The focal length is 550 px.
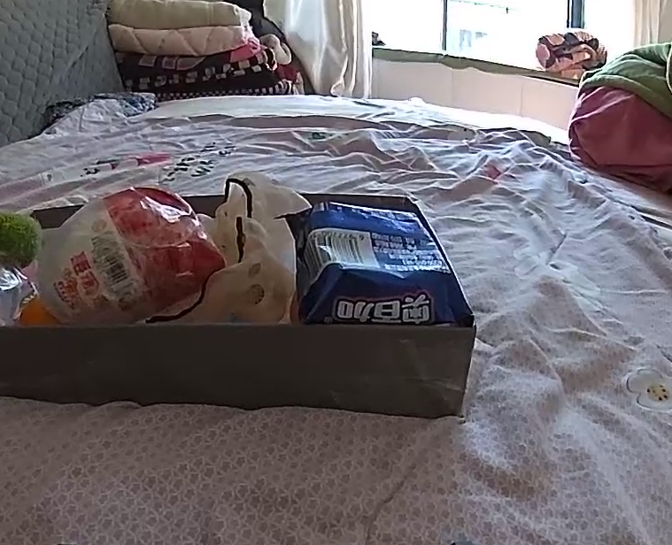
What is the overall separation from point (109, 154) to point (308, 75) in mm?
2011

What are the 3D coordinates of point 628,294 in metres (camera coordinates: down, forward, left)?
(0.004, 0.353, -0.210)

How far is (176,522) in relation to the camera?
143mm

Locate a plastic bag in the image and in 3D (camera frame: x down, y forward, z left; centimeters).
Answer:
(131, 257), at (-0.8, 19.7, 7.7)

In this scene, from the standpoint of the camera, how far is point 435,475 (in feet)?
0.55

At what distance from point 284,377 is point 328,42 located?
263.6cm

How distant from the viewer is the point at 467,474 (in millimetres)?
169

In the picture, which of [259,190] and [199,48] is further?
[199,48]

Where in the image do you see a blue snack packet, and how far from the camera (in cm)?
(380, 272), 19.3 cm

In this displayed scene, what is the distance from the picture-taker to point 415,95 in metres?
2.86

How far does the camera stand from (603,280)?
37.5 cm

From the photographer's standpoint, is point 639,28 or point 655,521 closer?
point 655,521

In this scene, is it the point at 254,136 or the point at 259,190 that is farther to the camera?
the point at 254,136

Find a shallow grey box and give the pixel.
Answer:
(159, 364)

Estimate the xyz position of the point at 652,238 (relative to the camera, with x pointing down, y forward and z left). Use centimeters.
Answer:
(-5.1, 46.7, -30.7)

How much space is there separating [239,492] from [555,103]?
3.12 m

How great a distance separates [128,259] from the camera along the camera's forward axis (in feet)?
0.65

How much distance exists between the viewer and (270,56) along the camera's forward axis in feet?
6.38

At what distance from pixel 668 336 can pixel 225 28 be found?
190.1 centimetres

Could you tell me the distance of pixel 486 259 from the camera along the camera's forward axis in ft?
1.24
